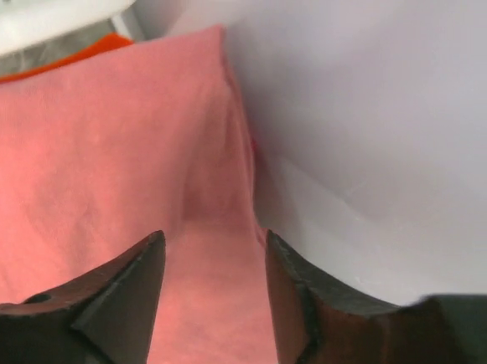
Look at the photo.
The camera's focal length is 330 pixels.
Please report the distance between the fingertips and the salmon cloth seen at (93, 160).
My estimate: 3.0 inches.

